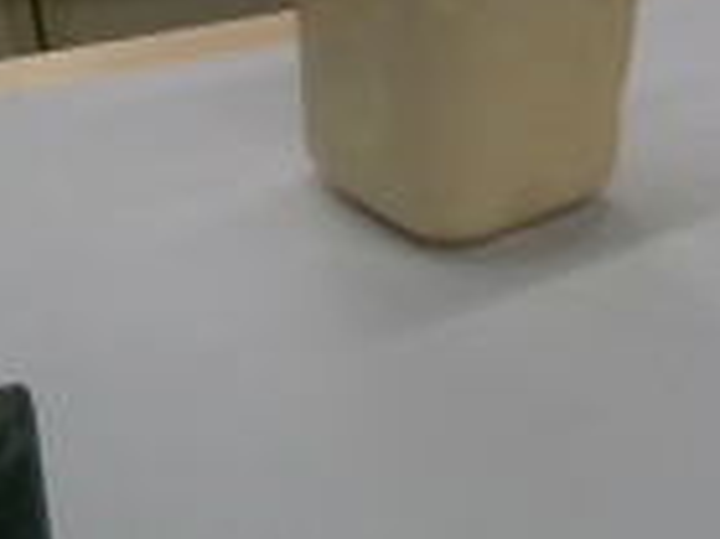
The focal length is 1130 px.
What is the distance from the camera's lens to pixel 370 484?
246 millimetres

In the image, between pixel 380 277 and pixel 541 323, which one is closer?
pixel 541 323

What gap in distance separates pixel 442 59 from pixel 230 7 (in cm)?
141.9

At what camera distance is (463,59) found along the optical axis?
298mm

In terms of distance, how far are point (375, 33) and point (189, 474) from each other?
131mm

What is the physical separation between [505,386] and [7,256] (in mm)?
153

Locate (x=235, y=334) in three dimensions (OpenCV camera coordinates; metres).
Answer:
(-0.032, 0.017, 0.299)

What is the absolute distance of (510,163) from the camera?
0.32 meters

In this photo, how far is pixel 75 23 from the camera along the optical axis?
1.56m

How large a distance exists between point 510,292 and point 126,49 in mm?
297

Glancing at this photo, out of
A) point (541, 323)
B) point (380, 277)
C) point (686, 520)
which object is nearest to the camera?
point (686, 520)

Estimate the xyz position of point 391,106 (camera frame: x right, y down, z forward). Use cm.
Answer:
(0.9, -4.5, 31.5)

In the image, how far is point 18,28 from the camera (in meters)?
1.51

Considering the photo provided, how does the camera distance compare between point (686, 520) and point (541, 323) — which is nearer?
point (686, 520)

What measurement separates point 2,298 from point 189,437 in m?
0.08

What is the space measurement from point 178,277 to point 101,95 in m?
0.14

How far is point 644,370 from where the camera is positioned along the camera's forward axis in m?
0.28

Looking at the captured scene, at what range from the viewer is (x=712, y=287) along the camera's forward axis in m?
0.32

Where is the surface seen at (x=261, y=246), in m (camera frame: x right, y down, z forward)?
(-0.028, -0.006, 0.338)

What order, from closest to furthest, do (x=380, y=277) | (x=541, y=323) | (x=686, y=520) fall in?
(x=686, y=520)
(x=541, y=323)
(x=380, y=277)

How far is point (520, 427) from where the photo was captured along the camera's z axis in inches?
10.29

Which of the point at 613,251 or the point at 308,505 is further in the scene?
the point at 613,251

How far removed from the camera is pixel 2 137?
408mm
